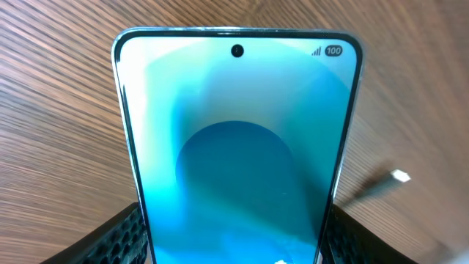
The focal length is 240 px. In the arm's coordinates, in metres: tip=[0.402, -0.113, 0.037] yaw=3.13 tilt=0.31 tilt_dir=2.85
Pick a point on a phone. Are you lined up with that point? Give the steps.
Phone: pixel (238, 94)
Where the gripper would land: (232, 216)
Gap right in the image ≈ 0.001 m
Gap up in the image ≈ 0.052 m
Image right, in the arm's axes = (cos(yaw), sin(yaw)) = (cos(3.13), sin(3.13)) = (-1.000, 0.012)
Image up, in the arm's axes = (-sin(yaw), cos(yaw)) = (-0.012, -1.000)
Move = gap right · image right + gap up · image up = 0.001 · (-1.000, 0.012) + 0.052 · (-0.012, -1.000) = (-0.002, -0.052) m
New position = tip + move = (0.402, -0.113) + (-0.002, -0.052) = (0.400, -0.165) m
Distance to move = √((-0.002)² + (-0.052)²) = 0.052 m
Lined up (within 0.02 m)? 0.052 ≥ 0.02, so no
